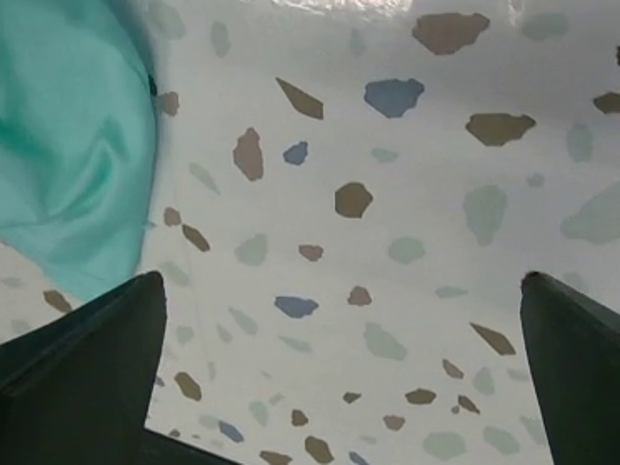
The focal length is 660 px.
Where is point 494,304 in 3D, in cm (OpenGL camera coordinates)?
(6.2, -2.4, -21.9)

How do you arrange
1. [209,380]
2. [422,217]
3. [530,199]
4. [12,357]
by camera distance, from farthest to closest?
[209,380], [422,217], [530,199], [12,357]

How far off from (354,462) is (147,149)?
172 mm

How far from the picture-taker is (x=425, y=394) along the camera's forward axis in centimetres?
25.8

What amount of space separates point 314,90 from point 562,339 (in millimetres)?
114

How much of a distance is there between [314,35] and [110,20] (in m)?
0.067

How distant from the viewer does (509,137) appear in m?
0.183

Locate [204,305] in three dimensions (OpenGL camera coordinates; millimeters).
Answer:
(-45, -31, -287)

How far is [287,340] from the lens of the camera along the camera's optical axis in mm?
276

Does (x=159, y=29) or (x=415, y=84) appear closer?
(x=415, y=84)

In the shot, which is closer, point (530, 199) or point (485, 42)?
point (485, 42)

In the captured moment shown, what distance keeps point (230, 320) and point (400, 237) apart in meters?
0.098

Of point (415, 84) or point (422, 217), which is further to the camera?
point (422, 217)

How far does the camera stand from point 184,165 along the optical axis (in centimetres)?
24.5

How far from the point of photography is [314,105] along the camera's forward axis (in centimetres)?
20.6

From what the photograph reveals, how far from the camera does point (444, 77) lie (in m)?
0.181

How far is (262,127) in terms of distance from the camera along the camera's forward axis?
21.9 centimetres

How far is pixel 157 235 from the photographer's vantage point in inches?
10.76

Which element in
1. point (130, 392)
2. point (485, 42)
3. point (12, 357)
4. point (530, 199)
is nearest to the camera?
point (12, 357)

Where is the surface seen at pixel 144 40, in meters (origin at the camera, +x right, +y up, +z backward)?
(-0.055, 0.064, -0.220)

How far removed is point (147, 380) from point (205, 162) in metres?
0.115

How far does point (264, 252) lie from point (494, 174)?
0.097m

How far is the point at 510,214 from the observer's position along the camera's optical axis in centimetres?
19.7
